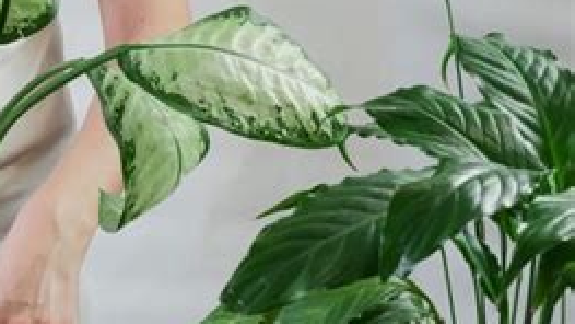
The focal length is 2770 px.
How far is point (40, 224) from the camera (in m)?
2.248
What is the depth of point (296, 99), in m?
1.896
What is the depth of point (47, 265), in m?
2.229
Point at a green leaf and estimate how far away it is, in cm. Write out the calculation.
Pixel: (241, 79)
Edges: (132, 51), (346, 128)
Apparent size = √((346 − 132)² + (128 − 51)²) = 227 px
True size ≈ 15.6 cm
Distance = focal length × true size ÷ apparent size = 2770 × 15.6 ÷ 227 = 190.4 cm
